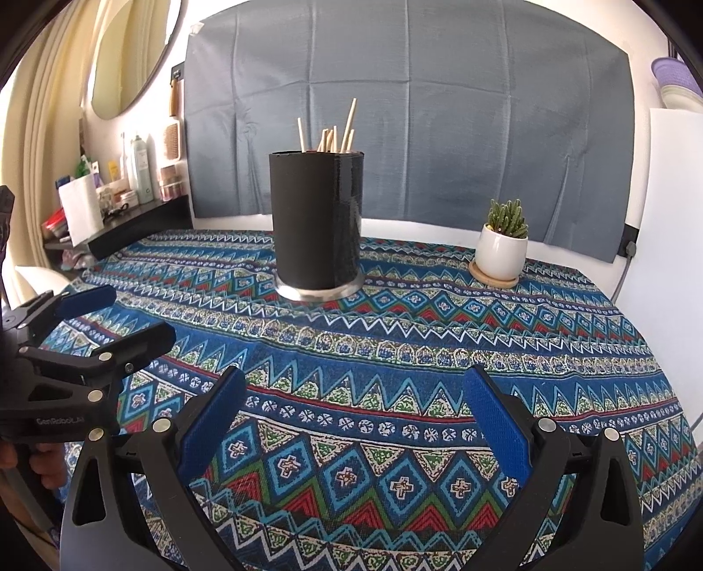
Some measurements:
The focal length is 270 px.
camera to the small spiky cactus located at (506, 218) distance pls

Its depth is about 32.0 centimeters.

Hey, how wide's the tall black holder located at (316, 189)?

It's about 9.7 centimeters across.

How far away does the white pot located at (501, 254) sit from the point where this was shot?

About 32.5 centimeters from the camera.

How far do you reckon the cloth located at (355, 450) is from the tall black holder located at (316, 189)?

Approximately 22.8 centimeters.

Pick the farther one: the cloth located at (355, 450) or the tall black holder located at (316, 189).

The farther one is the tall black holder.

